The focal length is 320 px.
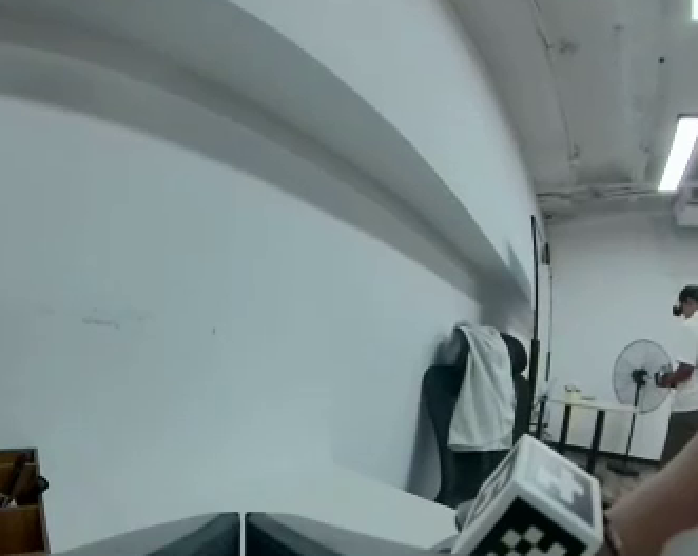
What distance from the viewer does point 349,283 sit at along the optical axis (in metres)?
0.781

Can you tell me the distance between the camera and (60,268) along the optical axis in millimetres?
287

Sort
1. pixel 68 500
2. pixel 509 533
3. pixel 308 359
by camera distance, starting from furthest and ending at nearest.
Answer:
pixel 308 359
pixel 68 500
pixel 509 533

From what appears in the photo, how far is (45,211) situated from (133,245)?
12.8 centimetres

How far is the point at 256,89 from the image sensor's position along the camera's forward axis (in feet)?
1.839

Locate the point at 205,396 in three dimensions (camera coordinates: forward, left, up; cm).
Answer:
(43.2, 21.6, -18.3)

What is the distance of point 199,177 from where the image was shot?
480 millimetres

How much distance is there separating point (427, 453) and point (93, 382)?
1208 mm

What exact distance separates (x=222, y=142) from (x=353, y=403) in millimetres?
641

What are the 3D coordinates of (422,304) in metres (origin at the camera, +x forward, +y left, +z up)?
(1.131, -0.251, -0.085)

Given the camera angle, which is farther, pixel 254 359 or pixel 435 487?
pixel 435 487

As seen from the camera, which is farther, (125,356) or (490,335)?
(490,335)

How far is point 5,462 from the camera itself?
17.1 centimetres

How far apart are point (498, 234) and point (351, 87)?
1.086 m

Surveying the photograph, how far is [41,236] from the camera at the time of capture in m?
0.273

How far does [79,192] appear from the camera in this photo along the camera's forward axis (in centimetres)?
32.1

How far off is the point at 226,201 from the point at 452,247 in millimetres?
1098

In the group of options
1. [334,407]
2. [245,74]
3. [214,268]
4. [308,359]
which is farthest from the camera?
[334,407]

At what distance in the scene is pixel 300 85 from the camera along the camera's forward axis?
561 mm

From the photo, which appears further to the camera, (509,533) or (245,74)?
(245,74)

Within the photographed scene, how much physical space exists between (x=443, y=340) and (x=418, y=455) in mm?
452

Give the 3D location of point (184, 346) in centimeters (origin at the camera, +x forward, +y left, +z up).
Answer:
(41.6, 23.8, -9.6)

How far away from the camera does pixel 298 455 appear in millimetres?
589
